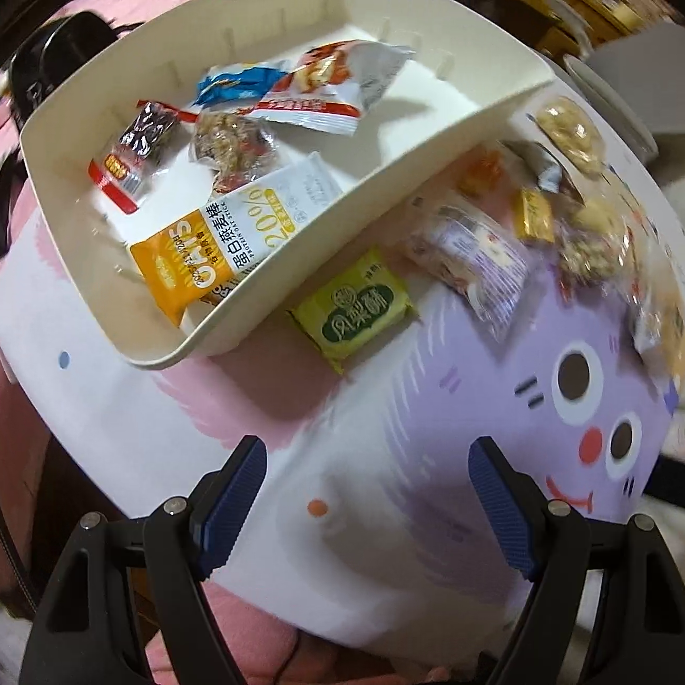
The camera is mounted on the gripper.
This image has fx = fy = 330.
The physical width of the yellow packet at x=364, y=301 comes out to 4.0 centimeters.
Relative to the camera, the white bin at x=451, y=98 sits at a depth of 21.3 centimeters.
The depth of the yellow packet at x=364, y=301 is 17.7 centimeters.
